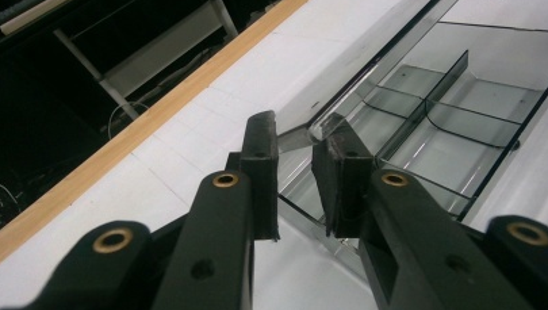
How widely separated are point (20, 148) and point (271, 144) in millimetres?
1827

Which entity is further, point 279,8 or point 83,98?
point 83,98

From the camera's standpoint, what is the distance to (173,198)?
0.857 ft

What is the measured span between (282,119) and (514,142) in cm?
17.6

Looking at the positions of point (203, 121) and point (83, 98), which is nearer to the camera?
point (203, 121)

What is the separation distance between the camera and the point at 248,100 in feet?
1.046

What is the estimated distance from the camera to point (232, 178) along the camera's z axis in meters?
0.079

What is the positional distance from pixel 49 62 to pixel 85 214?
131.4 centimetres

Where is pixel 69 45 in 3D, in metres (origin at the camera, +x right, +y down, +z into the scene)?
(-0.886, -0.476, 1.274)

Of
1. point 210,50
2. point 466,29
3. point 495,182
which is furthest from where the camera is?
point 210,50

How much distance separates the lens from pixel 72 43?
128.6 centimetres

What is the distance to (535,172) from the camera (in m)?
0.168

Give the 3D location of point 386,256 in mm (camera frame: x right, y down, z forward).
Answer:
(30, 27, 76)

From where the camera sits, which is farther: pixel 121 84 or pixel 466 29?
pixel 121 84

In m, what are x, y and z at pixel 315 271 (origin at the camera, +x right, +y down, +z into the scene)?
(0.025, 0.071, 0.177)

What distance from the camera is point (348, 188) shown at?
0.086 meters

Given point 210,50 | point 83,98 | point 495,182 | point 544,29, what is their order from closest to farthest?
point 495,182 < point 544,29 < point 83,98 < point 210,50

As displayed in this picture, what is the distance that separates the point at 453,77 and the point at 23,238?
0.462 m

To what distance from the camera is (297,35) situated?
14.73 inches

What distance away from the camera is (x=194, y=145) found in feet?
0.986

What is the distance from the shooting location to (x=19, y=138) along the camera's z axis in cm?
140.1

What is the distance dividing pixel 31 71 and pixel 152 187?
1344 millimetres

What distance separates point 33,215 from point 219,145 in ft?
0.854
